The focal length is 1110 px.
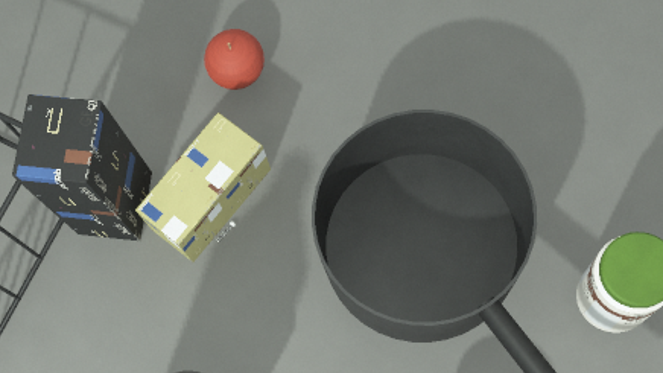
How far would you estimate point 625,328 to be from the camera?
1.044 metres

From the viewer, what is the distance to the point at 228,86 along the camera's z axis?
3.726 feet

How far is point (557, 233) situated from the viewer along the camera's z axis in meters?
1.104

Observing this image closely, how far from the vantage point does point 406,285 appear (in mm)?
1093

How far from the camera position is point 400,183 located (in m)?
1.124

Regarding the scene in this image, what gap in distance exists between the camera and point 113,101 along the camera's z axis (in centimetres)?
117.3

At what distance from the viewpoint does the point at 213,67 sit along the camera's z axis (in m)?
1.125
